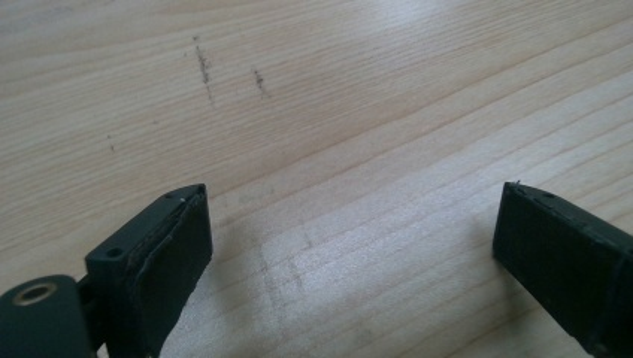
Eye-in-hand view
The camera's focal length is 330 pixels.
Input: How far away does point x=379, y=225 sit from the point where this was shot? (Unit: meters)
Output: Its depth is about 0.105 m.
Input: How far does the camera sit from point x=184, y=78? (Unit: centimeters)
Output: 13.9 cm.
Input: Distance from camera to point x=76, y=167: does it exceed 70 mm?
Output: yes
